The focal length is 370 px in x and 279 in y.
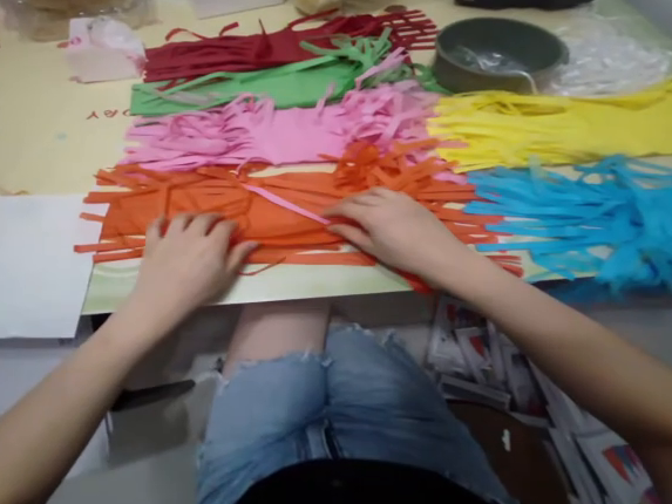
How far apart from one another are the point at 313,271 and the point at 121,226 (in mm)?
227

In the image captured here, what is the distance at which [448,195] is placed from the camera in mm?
451

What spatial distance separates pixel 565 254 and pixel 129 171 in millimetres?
502

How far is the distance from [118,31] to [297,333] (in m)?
0.655

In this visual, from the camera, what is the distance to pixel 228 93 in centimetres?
47.0

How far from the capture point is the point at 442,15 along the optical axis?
23.43 inches

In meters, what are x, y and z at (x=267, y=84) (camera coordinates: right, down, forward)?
(-0.094, -0.319, 0.490)

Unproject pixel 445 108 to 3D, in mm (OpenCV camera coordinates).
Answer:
(144, -251, 493)

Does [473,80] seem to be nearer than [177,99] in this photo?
No

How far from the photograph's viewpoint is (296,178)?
0.424 meters

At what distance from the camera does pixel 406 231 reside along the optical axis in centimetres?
33.7

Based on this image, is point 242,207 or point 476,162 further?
point 476,162

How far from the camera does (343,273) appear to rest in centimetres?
40.2

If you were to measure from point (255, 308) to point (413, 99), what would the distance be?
1.432 ft

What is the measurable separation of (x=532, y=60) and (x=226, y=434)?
78.4cm

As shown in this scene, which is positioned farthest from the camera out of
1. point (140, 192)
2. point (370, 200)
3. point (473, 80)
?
point (473, 80)

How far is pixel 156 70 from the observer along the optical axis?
1.615 feet

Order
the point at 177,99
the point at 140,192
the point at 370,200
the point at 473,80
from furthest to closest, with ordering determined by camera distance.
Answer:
the point at 473,80 > the point at 177,99 > the point at 140,192 > the point at 370,200

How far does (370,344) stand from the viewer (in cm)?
57.4

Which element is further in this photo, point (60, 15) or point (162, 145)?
point (60, 15)

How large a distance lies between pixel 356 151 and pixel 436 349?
94.7 cm

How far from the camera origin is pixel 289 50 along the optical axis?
0.532 m

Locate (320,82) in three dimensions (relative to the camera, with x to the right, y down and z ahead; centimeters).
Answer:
(-1.9, -32.2, 50.0)
